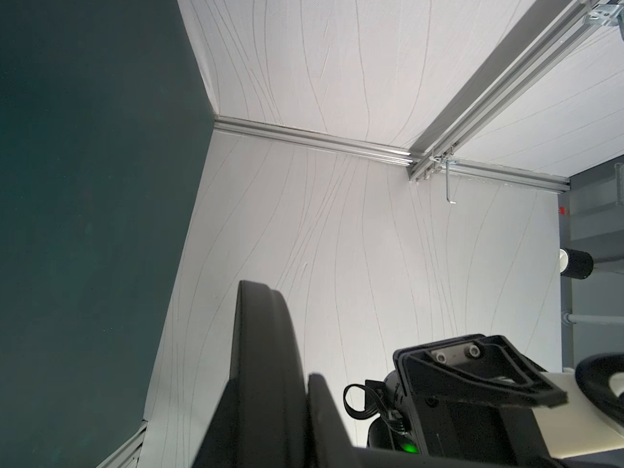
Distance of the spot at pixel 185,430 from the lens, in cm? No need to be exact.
70 centimeters
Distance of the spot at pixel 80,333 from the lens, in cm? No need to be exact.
38 centimeters
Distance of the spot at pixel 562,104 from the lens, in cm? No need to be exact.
63 centimeters
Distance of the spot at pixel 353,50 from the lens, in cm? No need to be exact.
57 centimeters
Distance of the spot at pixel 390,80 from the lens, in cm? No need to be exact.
64 centimeters
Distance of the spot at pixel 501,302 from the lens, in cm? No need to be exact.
85 centimeters
